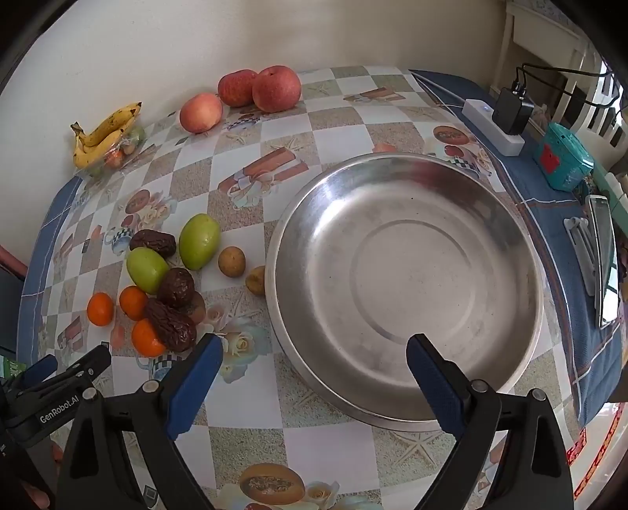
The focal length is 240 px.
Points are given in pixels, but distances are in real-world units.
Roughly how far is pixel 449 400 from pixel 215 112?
41.7 cm

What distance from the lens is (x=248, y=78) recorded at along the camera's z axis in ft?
0.95

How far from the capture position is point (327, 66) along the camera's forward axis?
1.151 ft

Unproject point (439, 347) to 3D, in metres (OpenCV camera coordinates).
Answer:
(0.098, 0.061, 0.161)

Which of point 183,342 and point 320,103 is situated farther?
point 320,103

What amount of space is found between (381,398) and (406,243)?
0.13m

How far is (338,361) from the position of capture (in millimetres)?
164

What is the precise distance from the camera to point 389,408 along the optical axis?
13.1 centimetres

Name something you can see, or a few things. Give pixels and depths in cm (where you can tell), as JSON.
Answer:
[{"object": "teal box", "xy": [563, 157]}, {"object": "empty steel bowl", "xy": [506, 251], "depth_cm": 17.0}, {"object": "phone", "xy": [604, 259]}]

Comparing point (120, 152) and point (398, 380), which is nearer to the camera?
point (398, 380)

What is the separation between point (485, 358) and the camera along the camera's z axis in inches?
5.77

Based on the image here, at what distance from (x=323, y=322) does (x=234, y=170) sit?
0.20 metres

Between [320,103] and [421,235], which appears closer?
[421,235]

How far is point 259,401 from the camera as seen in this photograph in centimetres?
16.2

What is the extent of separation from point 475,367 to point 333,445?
0.407 ft

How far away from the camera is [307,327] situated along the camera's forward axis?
0.17 meters

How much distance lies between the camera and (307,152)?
24.8cm

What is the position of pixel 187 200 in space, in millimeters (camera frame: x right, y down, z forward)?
(-150, -82, 252)
